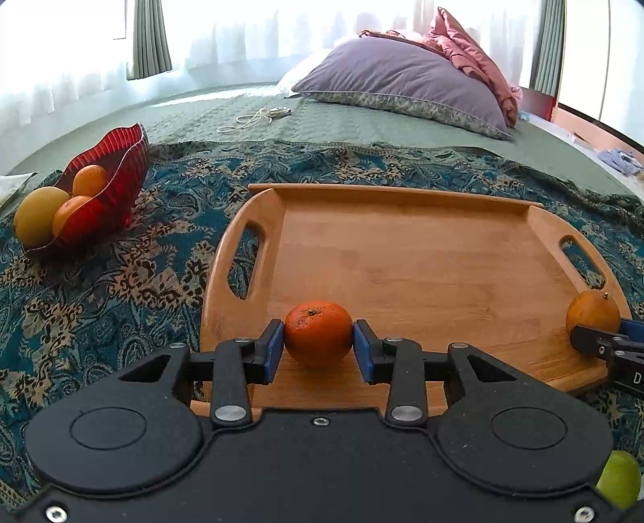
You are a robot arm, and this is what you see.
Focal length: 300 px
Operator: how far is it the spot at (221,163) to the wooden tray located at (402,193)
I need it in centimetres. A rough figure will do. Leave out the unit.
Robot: 28
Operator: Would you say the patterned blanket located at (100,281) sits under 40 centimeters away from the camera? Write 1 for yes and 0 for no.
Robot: 1
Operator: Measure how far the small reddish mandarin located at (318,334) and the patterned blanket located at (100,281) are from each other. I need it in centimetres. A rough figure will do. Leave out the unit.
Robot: 22
